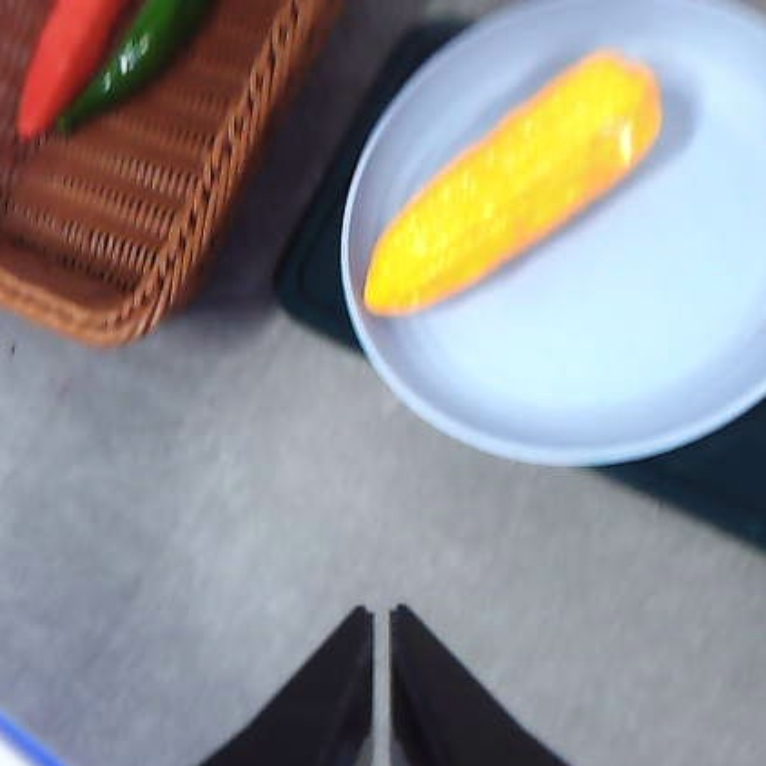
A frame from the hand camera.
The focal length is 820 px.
Given that the basket at [86, 231] won't move, must the plate at [623, 340] go left or right to reach it?
left
In the image, should the plate at [623, 340] move up or down to reach the corn?
up
Is the corn narrow enough for gripper fingers that max out at 4 inches? True or false?
true
To get to the plate at [623, 340] in this view, which way must the green pepper at [118, 86] slide, left or right?
right
